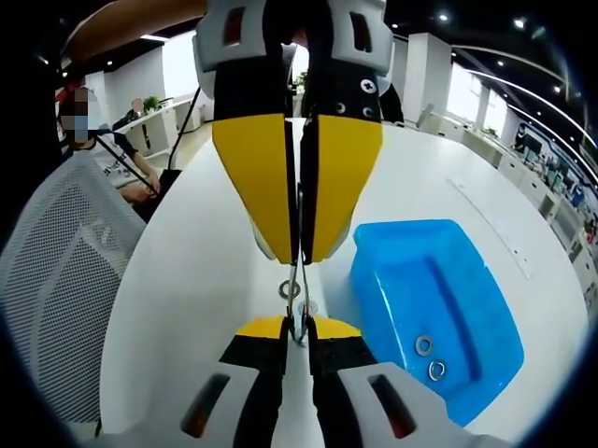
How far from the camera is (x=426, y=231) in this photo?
0.529ft

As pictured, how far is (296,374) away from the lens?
11.3 centimetres

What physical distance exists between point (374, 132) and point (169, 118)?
3.713m

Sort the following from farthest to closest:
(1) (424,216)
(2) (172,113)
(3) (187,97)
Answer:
(3) (187,97), (2) (172,113), (1) (424,216)

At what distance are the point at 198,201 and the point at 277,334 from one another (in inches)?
9.58

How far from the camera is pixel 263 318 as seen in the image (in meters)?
0.095

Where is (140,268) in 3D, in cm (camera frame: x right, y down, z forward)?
(-18.4, 4.6, 16.8)

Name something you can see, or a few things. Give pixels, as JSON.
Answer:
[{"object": "tweezers", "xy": [298, 285]}]

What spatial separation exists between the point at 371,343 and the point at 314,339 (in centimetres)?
7.6

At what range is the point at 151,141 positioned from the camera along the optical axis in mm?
2423

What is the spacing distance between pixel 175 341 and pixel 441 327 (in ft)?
0.763

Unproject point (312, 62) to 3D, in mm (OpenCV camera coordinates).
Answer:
(4, -54, 47)

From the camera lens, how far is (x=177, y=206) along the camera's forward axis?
0.824 feet

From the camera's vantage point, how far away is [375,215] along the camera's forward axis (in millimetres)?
246

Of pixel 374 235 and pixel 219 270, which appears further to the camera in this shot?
pixel 219 270

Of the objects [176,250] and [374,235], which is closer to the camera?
[374,235]

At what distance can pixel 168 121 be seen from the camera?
2.392 metres

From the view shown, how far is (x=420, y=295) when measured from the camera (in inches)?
6.12
